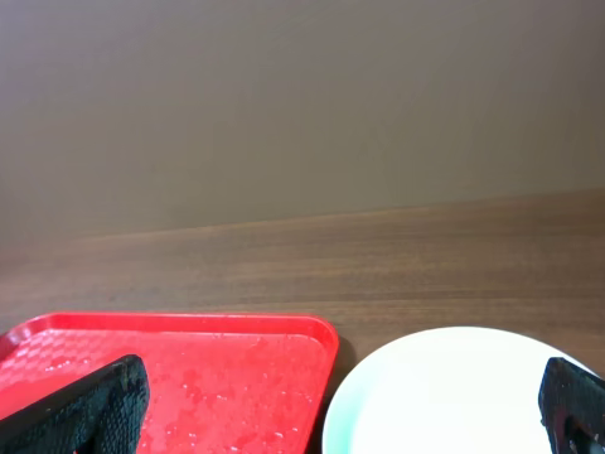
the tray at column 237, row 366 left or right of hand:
Left.
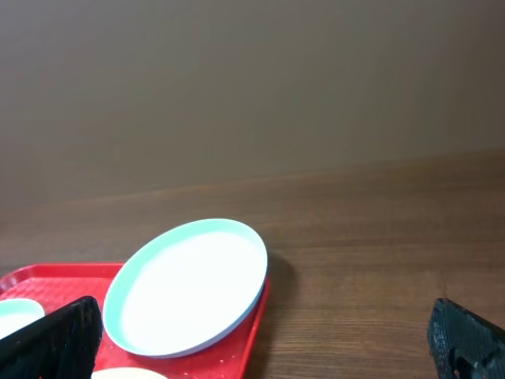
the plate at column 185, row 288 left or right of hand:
Left.
